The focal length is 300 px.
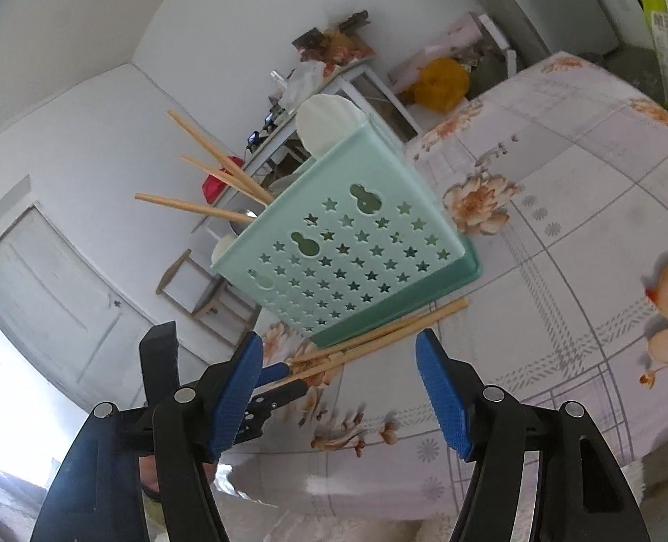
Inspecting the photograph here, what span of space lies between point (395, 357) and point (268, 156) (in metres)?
1.093

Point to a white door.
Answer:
[45,285]

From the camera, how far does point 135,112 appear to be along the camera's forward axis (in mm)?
1888

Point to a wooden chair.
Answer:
(203,294)

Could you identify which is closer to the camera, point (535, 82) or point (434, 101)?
point (535, 82)

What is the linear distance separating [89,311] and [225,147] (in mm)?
1884

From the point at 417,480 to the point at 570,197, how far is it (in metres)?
0.226

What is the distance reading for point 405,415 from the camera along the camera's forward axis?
17.1cm

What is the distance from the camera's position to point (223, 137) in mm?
2412

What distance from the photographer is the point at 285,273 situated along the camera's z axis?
23.4 centimetres

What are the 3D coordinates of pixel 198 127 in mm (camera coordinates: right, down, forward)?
(-1304, -1360, 2348)

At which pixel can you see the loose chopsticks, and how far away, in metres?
[390, 328], 0.238 metres

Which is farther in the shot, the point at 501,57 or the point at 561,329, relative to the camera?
the point at 501,57

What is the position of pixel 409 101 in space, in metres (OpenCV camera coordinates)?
(0.457, -1.033, 1.542)

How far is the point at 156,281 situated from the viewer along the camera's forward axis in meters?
1.715

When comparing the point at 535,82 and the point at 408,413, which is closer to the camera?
the point at 408,413

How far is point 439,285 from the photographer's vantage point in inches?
8.53

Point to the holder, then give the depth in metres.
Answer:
[352, 246], 0.208 metres

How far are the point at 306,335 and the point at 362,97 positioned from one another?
0.893 metres

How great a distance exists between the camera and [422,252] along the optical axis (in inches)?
7.95

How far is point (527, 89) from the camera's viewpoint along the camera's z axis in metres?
0.319

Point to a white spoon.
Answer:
[328,122]
